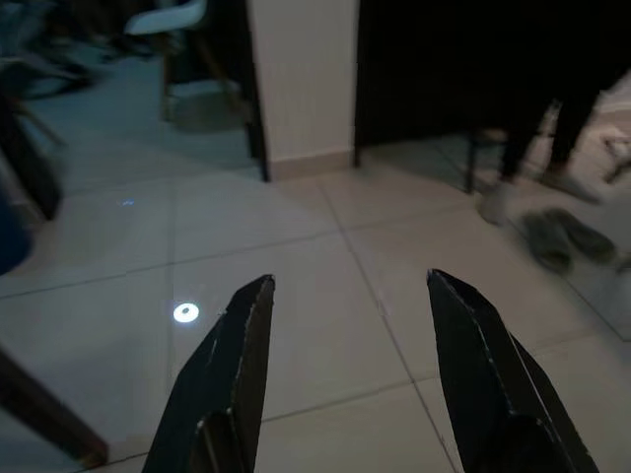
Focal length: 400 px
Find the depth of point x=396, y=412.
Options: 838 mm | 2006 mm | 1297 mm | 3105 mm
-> 838 mm
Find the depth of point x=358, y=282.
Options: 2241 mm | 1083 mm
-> 1083 mm
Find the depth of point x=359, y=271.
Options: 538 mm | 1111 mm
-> 1111 mm
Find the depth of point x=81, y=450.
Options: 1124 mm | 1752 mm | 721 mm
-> 721 mm
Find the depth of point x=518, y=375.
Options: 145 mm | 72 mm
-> 72 mm
